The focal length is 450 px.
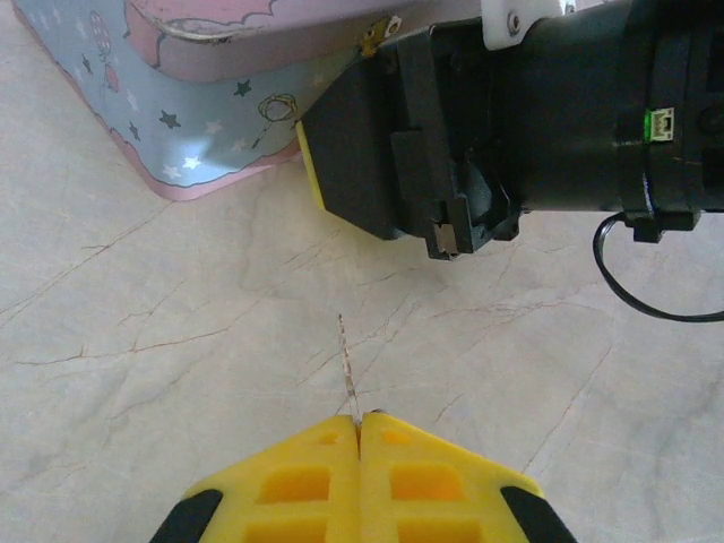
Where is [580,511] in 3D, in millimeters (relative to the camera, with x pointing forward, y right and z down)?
(173, 89, 94)

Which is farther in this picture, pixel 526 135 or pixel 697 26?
pixel 526 135

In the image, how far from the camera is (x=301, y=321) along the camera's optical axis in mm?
169

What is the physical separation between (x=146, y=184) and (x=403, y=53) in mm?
113

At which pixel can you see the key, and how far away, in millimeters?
(348, 368), 163 millimeters

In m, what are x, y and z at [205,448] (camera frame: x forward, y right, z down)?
(0.136, -0.046, 0.054)

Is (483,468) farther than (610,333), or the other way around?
(610,333)

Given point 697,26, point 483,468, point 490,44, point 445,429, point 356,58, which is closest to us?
point 483,468

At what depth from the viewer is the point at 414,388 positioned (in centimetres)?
17.3

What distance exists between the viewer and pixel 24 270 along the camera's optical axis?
0.463ft

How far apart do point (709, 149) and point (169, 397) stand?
0.516 ft

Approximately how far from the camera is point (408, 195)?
0.133 metres

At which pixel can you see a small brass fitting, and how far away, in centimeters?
(379,32), 14.0 centimeters

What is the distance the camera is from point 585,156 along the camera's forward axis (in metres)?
0.111

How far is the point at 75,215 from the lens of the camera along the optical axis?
0.512 feet

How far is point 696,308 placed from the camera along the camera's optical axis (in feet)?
0.884

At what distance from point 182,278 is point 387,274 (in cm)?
8.4

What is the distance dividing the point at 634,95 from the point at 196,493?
11.8 centimetres

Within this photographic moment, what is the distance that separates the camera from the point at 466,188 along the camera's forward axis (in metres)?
0.123
